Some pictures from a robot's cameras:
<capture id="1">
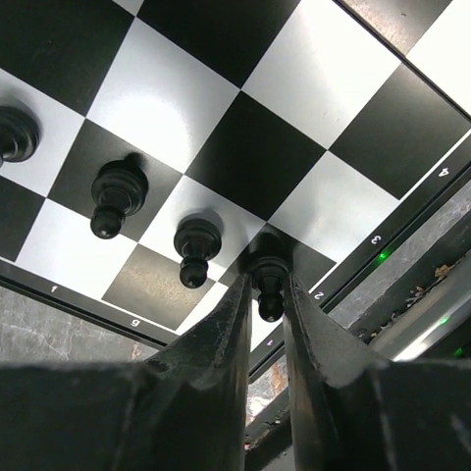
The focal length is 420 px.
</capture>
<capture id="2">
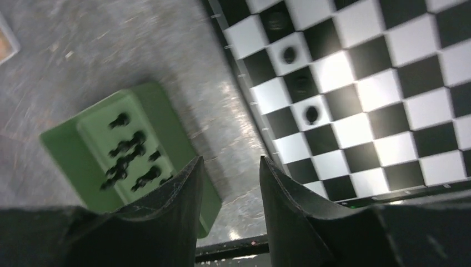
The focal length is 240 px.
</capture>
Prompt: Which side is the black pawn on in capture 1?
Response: left

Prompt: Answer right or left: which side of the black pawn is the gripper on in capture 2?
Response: right

